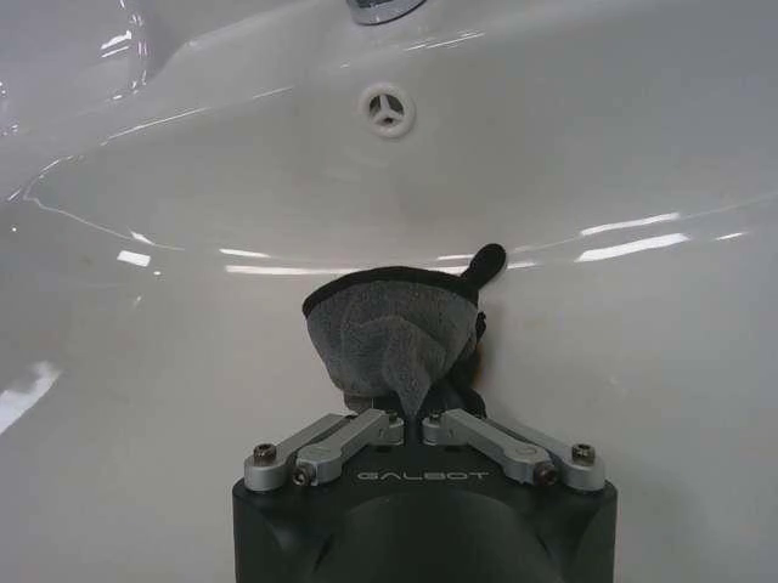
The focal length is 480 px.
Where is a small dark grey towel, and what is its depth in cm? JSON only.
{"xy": [404, 352], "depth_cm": 17.1}
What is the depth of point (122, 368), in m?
0.33
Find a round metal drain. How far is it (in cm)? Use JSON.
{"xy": [387, 108], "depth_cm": 24.0}
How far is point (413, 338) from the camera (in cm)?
17.5
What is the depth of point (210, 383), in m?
0.30
